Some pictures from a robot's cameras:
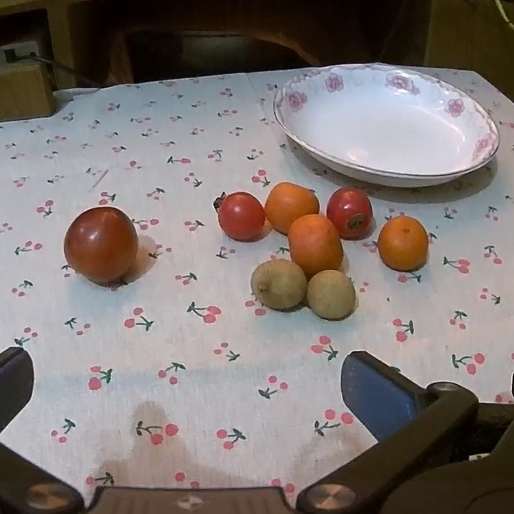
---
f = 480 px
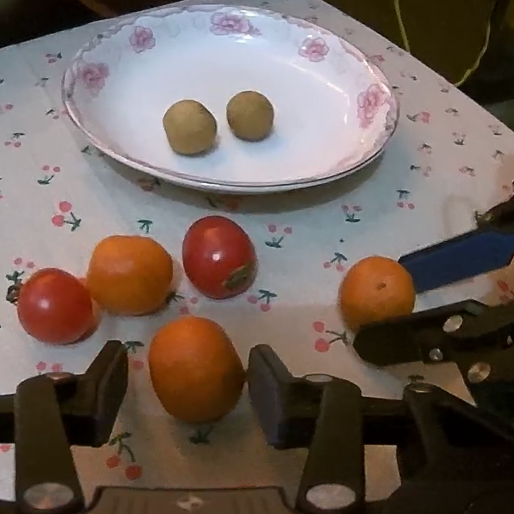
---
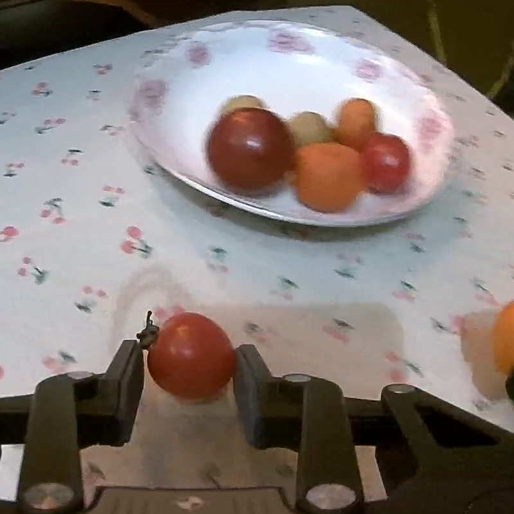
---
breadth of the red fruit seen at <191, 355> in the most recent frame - 27 mm
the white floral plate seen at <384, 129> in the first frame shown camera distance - 374 mm
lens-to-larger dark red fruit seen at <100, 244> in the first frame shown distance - 262 mm
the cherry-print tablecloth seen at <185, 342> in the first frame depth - 244 mm
